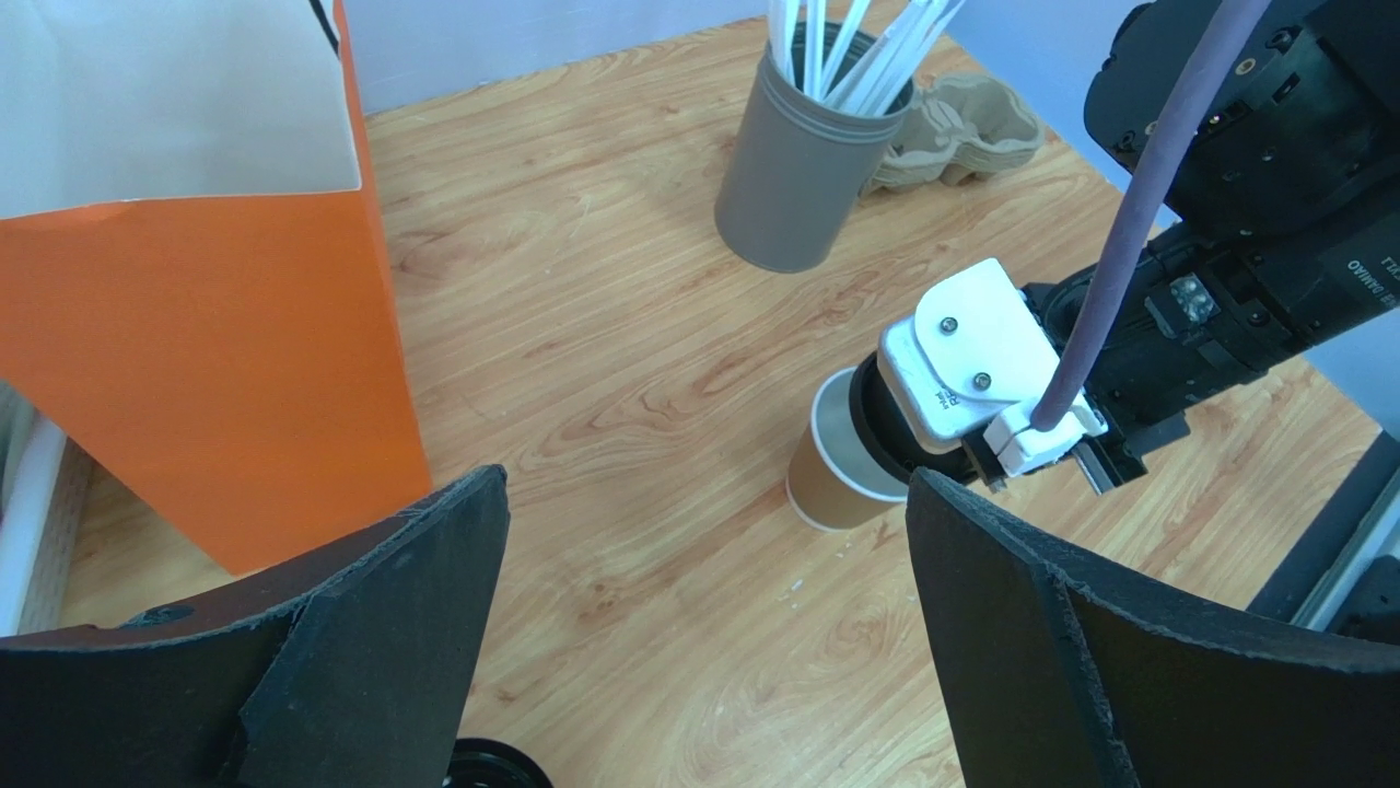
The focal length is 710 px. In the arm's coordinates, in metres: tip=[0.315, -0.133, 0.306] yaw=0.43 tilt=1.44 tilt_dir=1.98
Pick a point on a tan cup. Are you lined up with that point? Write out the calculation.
Tan cup: at (843, 490)
Going straight down, the gripper lands at: (606, 713)
Error right in the picture ~ 0.121 m
Error up in the picture ~ 0.113 m
Picture right, in the arm's axes = (cos(yaw), sin(yaw)) = (cos(0.43), sin(0.43)) = (0.909, 0.417)
Picture up, in the arm's axes = (-sin(yaw), cos(yaw)) = (-0.417, 0.909)
Move = error right * picture right + error up * picture up = 0.121 * (0.909, 0.417) + 0.113 * (-0.417, 0.909) = (0.063, 0.153) m
Target = tip + move = (0.315, -0.133) + (0.063, 0.153) = (0.378, 0.020) m
Distance to move = sqrt(0.063**2 + 0.153**2) = 0.165 m
Lined up (within 0.02 m)? 0.165 >= 0.02, so no
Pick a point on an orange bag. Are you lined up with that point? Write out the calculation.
Orange bag: at (201, 348)
Going straight down, the gripper lands at: (606, 713)
Error right in the picture ~ -0.155 m
Error up in the picture ~ 0.073 m
Picture right, in the arm's axes = (cos(yaw), sin(yaw)) = (cos(0.43), sin(0.43)) = (0.909, 0.417)
Picture up, in the arm's axes = (-sin(yaw), cos(yaw)) = (-0.417, 0.909)
Move = error right * picture right + error up * picture up = -0.155 * (0.909, 0.417) + 0.073 * (-0.417, 0.909) = (-0.171, 0.002) m
Target = tip + move = (0.315, -0.133) + (-0.171, 0.002) = (0.144, -0.131) m
Distance to move = sqrt((-0.171)**2 + 0.002**2) = 0.171 m
Lined up (within 0.02 m)? 0.171 >= 0.02, so no
